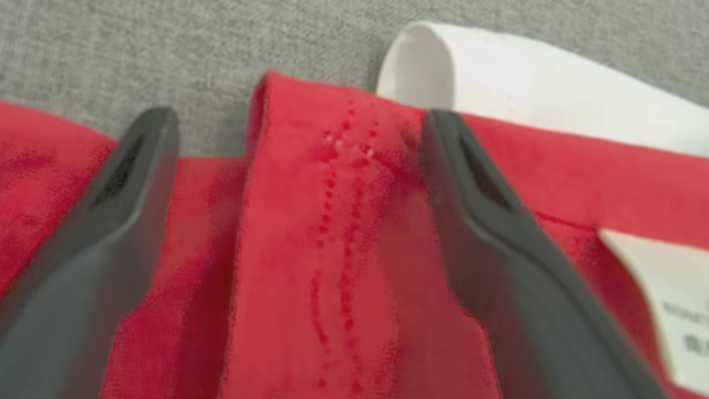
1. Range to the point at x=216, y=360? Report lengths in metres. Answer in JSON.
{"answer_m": 0.091}
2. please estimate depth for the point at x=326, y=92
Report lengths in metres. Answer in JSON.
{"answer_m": 0.101}
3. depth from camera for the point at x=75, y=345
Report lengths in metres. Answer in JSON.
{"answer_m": 0.067}
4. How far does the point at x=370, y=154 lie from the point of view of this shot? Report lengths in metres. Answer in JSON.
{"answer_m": 0.102}
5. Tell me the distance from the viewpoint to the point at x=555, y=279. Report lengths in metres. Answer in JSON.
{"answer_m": 0.080}
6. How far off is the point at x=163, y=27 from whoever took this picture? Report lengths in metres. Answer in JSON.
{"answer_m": 0.094}
